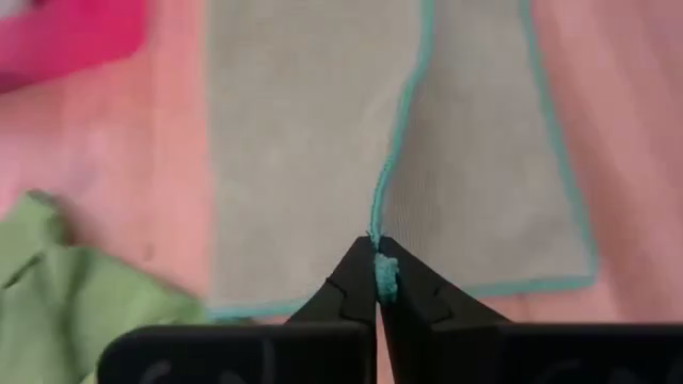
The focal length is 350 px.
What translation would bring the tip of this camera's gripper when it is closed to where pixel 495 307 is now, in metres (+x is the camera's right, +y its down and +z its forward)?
(0.074, 0.044, 0.081)

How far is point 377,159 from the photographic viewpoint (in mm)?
226

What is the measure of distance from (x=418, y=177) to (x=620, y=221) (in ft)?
0.37

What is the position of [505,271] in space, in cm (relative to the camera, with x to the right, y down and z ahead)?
(9.1, 4.3, 19.4)

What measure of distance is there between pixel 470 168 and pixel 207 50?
0.747ft

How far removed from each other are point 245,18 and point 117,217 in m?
0.19

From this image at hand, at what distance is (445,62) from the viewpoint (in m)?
0.23

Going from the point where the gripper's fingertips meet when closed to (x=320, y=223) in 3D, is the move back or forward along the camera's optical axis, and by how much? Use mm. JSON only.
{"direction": "forward", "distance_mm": 115}

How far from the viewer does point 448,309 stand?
63 mm

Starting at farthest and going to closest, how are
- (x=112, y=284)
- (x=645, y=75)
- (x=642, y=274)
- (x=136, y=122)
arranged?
(x=136, y=122)
(x=112, y=284)
(x=645, y=75)
(x=642, y=274)

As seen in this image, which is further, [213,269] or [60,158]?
[60,158]

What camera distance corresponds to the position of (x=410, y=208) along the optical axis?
21.2 centimetres

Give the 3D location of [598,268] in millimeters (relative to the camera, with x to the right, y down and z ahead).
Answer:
(137, 40, 185)

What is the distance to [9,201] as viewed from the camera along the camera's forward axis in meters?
0.29

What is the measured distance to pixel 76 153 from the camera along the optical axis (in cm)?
28.7

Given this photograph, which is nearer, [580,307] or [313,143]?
[580,307]

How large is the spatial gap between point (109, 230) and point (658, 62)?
15.21 inches

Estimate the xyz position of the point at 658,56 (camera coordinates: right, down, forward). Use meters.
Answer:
(0.189, -0.084, 0.206)

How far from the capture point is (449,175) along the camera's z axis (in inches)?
8.39

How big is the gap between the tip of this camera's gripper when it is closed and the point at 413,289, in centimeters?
3.9

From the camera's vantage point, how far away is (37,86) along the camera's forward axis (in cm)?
31.7

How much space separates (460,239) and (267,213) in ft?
0.41

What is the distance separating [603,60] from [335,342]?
0.851 ft

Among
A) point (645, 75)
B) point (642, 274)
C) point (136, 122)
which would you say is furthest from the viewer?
point (136, 122)

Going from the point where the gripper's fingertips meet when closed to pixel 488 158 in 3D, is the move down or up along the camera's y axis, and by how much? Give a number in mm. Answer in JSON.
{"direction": "up", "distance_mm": 42}

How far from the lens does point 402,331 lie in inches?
2.96
